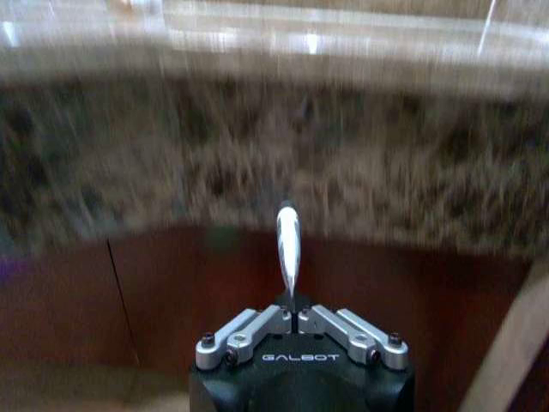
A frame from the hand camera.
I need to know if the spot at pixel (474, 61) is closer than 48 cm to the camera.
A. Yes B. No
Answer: A
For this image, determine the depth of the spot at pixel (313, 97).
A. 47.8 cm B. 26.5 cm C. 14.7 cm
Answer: B
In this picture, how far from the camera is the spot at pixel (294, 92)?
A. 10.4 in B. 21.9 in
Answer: A
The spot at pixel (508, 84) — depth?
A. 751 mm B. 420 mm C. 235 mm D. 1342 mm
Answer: C
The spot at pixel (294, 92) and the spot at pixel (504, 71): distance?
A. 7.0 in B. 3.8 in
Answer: A
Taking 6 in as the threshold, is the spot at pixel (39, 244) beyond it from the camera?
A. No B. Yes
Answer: B
